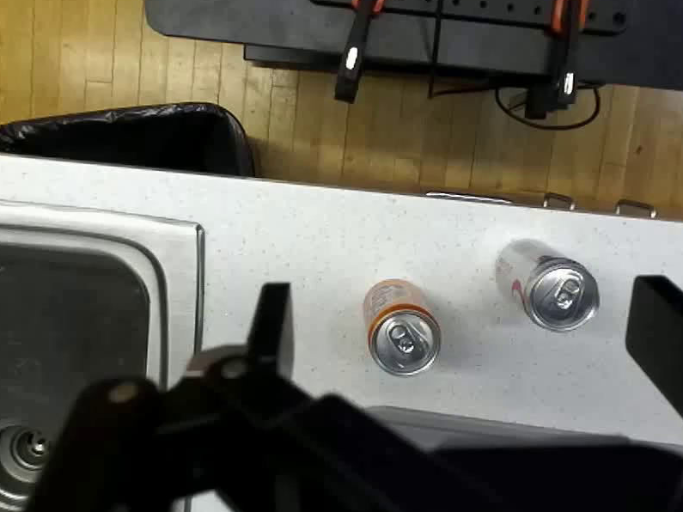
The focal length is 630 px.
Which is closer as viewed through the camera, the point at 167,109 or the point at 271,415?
the point at 271,415

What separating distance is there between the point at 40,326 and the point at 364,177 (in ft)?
2.74

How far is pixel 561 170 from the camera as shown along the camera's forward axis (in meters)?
1.38

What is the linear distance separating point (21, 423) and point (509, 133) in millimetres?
1074

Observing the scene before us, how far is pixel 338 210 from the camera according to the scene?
56.2 cm

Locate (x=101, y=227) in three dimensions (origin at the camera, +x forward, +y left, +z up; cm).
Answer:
(55.6, 21.2, 2.6)

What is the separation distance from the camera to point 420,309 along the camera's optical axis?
48.6 cm

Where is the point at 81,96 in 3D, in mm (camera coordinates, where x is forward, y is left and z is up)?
(1353, 562, 344)

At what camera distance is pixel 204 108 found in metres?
0.90

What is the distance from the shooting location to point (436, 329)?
1.577ft

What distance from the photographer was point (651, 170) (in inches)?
54.15

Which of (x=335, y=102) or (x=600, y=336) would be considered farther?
(x=335, y=102)

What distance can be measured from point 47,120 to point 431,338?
0.71 m

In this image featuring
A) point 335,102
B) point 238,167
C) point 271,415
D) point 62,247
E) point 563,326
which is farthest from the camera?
point 335,102

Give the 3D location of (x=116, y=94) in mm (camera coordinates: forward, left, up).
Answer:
(1353, 486, 348)

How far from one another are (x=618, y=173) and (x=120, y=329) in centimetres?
113.1

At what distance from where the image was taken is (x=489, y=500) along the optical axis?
3.04 inches

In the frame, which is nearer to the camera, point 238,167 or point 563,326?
point 563,326

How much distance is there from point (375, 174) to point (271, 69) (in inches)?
12.48

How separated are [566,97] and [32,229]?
0.51 m

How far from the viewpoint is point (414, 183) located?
138.4cm

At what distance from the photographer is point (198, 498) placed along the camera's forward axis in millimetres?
604

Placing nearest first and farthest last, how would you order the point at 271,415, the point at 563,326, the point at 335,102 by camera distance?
1. the point at 271,415
2. the point at 563,326
3. the point at 335,102
